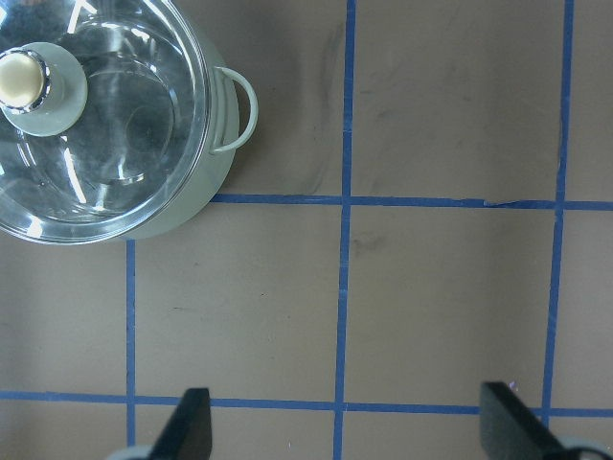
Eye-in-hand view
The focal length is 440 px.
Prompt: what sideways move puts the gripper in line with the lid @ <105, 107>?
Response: I'd say 18.4 centimeters to the left.

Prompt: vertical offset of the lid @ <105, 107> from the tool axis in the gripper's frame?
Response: Roughly 14.1 centimeters up.

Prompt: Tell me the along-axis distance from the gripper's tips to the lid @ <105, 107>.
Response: 22.8 centimeters forward.

